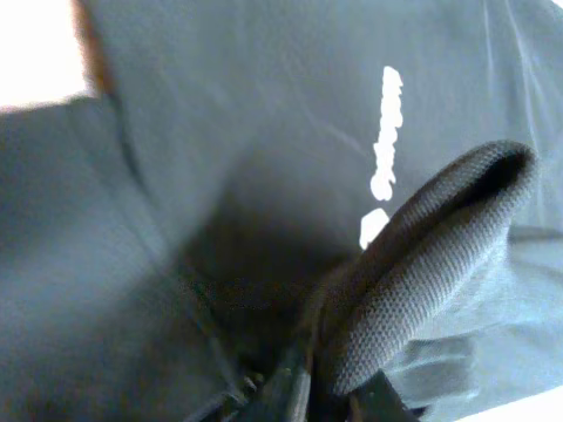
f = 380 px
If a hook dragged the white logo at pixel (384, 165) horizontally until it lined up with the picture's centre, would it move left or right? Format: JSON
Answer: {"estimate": "left"}
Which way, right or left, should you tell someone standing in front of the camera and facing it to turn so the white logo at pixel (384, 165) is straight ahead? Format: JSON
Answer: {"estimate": "left"}
